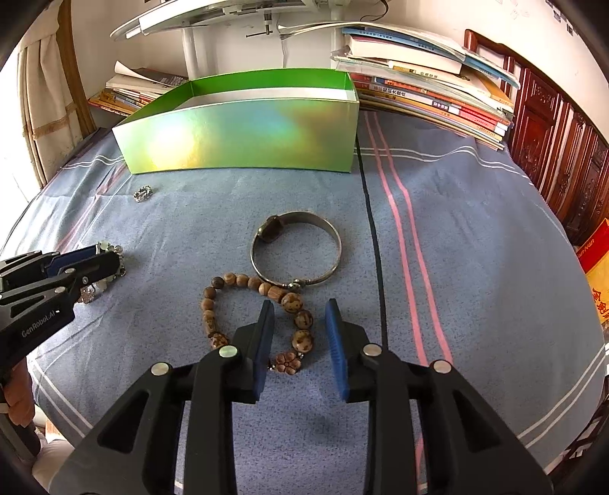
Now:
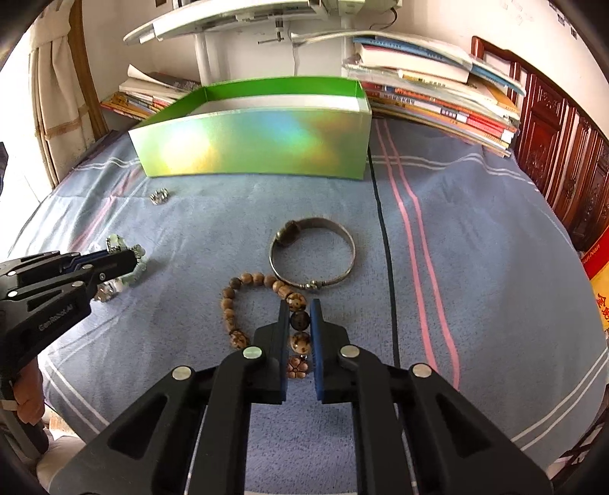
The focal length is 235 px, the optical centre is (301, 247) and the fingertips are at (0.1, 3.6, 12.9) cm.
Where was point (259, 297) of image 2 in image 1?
[240, 297]
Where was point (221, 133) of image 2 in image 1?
[206, 127]
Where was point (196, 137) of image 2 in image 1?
[181, 131]
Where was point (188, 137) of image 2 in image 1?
[173, 132]
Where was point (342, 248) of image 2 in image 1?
[328, 243]
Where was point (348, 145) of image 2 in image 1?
[336, 137]
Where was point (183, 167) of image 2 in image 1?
[167, 163]
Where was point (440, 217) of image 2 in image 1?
[432, 211]
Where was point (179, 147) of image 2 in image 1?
[163, 143]
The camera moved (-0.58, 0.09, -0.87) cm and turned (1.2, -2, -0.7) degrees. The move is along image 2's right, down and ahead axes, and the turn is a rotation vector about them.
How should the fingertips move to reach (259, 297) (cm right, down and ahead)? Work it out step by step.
Same point in image 1: (240, 297)
Lens distortion: too large to triangulate
Depth ~ 14.7 cm
Right of the camera = (x - centre x) * depth / focal length = (259 - 301) * 14.7 / 235 = -2.6 cm
Down from the camera = (y - centre y) * depth / focal length = (297 - 247) * 14.7 / 235 = 3.1 cm
Offset = (right, down, depth) - fingertips = (-2.6, 3.1, 14.7) - (0.1, 3.6, 12.9) = (-2.7, -0.5, 1.8) cm
Would closing now pinch that exact spot? no
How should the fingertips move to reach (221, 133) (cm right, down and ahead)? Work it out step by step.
Same point in image 1: (206, 127)
Lens distortion: too large to triangulate
Depth ~ 20.2 cm
Right of the camera ~ -7.9 cm
Down from the camera ~ -11.2 cm
Offset = (right, down, depth) - fingertips = (-7.9, -11.2, 20.2) - (0.1, 3.6, 12.9) = (-8.0, -14.8, 7.3) cm
Would closing now pinch that exact spot? no
